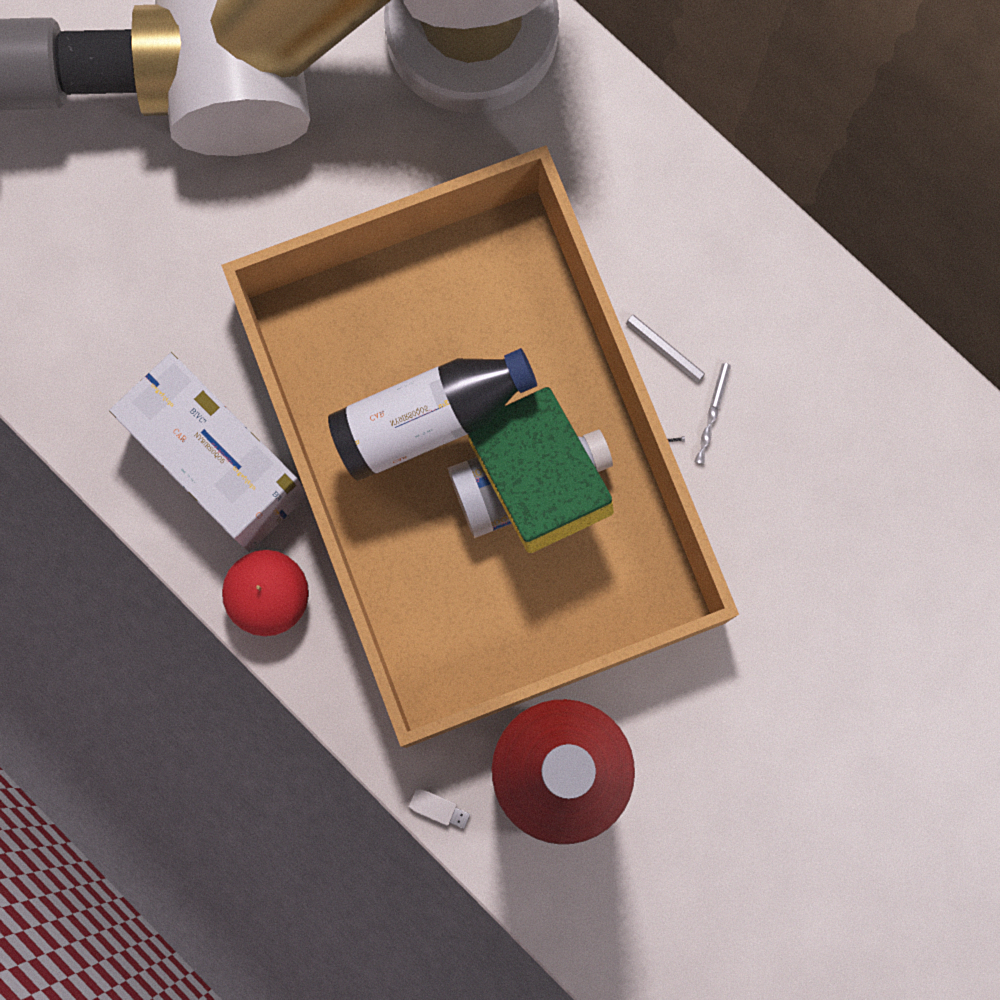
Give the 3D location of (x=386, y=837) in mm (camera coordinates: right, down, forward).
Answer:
(-130, 386, 1878)

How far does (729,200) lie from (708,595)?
321 mm

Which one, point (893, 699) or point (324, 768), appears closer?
point (893, 699)

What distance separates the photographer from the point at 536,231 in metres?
1.299

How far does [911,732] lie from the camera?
1.239 meters

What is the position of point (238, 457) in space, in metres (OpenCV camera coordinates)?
(-0.190, -0.031, 1.194)

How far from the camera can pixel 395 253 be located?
129.6 cm

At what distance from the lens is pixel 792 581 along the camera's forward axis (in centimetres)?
125.7

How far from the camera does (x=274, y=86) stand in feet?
3.969

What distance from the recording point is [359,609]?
1178 millimetres

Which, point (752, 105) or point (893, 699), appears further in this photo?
point (752, 105)

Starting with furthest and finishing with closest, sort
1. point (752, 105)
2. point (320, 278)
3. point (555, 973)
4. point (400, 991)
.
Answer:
point (400, 991), point (752, 105), point (320, 278), point (555, 973)

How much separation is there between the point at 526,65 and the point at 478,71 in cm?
3.8

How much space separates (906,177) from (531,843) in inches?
26.54

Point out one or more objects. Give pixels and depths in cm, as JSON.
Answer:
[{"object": "box", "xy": [209, 452], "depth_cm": 119.5}]

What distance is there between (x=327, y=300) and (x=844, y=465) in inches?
16.69

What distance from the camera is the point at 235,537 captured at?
1.186 metres

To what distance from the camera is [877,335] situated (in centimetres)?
128.9
